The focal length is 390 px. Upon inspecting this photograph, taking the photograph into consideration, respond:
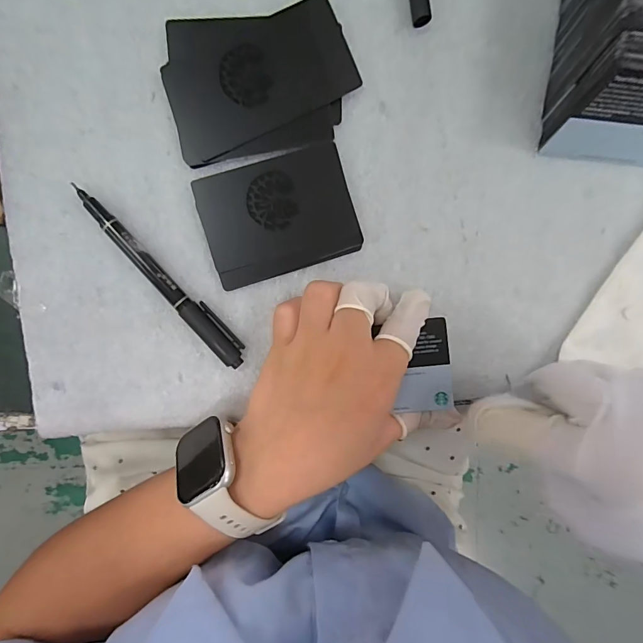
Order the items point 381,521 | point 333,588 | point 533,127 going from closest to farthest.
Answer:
1. point 333,588
2. point 533,127
3. point 381,521

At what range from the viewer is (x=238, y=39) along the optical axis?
0.714ft

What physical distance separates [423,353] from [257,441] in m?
0.11

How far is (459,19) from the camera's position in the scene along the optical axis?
0.791ft

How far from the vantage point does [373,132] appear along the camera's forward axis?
0.774 ft

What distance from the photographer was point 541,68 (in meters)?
0.25

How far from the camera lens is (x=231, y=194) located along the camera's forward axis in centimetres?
22.2

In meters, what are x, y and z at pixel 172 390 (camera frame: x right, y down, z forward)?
(-0.090, 0.042, 0.223)

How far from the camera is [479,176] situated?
249mm

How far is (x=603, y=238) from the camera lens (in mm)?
263

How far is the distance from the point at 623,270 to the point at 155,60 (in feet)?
0.98

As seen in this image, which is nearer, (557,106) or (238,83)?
(238,83)

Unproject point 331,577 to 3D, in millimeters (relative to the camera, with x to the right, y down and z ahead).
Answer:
(5, 140, 207)

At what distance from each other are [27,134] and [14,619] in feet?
0.88

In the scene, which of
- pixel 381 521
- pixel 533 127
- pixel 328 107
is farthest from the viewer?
pixel 381 521

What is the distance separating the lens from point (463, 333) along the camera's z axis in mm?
254

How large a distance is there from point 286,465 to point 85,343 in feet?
0.45

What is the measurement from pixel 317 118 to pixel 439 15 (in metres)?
0.09

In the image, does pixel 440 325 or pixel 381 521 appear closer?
pixel 440 325

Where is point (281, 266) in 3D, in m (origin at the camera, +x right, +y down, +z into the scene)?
(-0.025, -0.032, 0.232)

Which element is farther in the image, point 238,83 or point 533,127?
point 533,127

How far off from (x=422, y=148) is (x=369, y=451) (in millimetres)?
176

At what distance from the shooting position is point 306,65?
0.739ft
